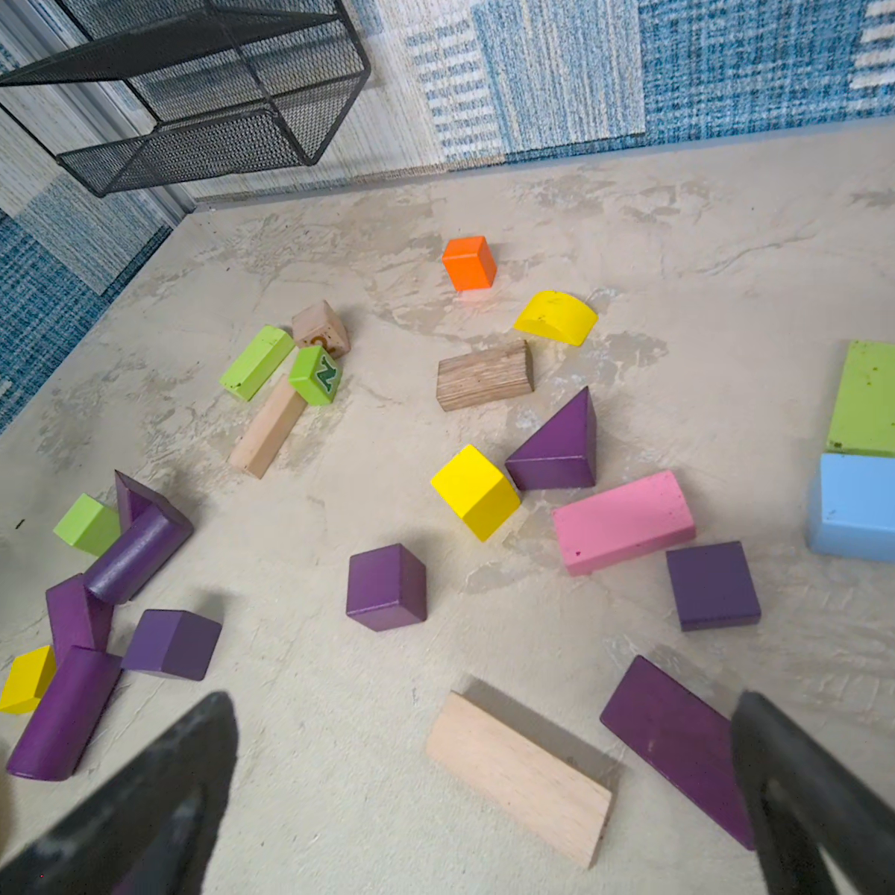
### Quick check: fingertips to the flat purple bar seen at (x=676, y=744), along the approach axis, how far in mm? No need to be exact. Tell me briefly.
The flat purple bar seen at (x=676, y=744) is 57 mm ahead.

### What's the sideways correction so the jaws line up with the flat purple bar seen at (x=676, y=744) in mm? No need to be exact. Tell me briefly.
69 mm to the right.

### What's the image-vertical offset of the flat purple bar seen at (x=676, y=744) from the gripper's line in the wrist camera in mm? No need to be exact. Tell me briefly.
Approximately 86 mm down.

